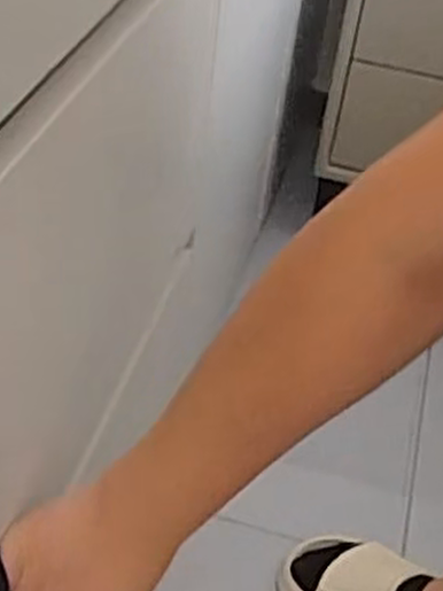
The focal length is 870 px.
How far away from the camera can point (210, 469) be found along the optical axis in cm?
45.8

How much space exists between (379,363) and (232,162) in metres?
0.832

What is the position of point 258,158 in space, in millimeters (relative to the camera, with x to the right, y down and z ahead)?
(52, -191, 1217)

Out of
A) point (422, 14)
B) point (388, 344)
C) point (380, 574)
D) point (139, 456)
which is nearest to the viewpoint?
point (388, 344)

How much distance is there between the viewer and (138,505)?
0.470 metres

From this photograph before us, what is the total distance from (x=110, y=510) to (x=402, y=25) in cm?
84.6

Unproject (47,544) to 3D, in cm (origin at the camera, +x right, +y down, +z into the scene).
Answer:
(-9.3, 13.4, 47.0)

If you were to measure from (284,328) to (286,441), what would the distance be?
72 mm

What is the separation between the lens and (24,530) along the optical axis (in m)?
0.467

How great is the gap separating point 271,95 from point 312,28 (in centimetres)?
34.6

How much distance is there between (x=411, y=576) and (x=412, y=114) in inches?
24.96

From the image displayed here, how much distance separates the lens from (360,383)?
416 millimetres

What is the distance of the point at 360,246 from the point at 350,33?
0.821 m

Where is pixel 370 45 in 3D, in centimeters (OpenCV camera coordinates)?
(19.2, -32.4, 112.9)

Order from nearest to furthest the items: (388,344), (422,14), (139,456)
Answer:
1. (388,344)
2. (139,456)
3. (422,14)

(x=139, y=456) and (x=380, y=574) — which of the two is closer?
(x=139, y=456)

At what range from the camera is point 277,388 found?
0.425m

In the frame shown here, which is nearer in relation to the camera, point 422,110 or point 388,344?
point 388,344

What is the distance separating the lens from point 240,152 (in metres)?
1.202

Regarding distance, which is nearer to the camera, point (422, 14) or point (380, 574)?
point (380, 574)

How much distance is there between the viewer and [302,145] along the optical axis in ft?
5.399

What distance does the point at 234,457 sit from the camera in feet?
1.484

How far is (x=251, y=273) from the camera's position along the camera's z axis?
128.5cm
